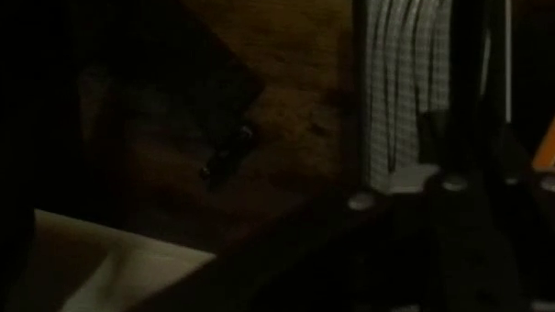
Need depth of the flat black strap located at (159,28) from the camera.
=> Maybe 33.9 centimeters.
Please report the distance between the lens and point (114,252).
=> I'd say 42.4 centimeters.
Guess how far point (170,127) is from the lens.
=> Maybe 36.7 centimeters.
What's the z-distance of point (214,11) from the camera?
=> The depth is 32.7 centimeters.
I'd like the distance from the camera to point (169,77).
=> Around 35.0 centimeters.
In terms of distance to the camera, which is greater: point (340,12) or point (371,307)?
=> The farther one is point (340,12).
